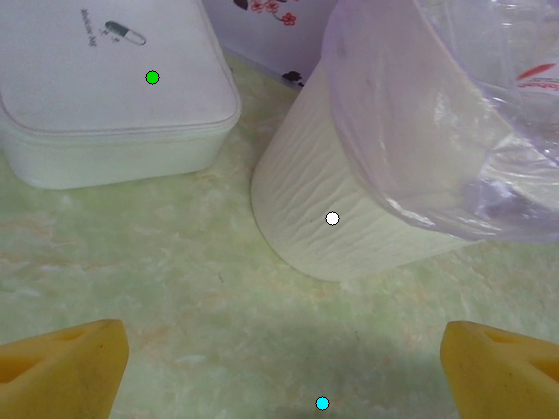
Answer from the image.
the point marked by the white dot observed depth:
0.31 metres.
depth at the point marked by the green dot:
0.34 metres.
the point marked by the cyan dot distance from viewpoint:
0.38 metres.
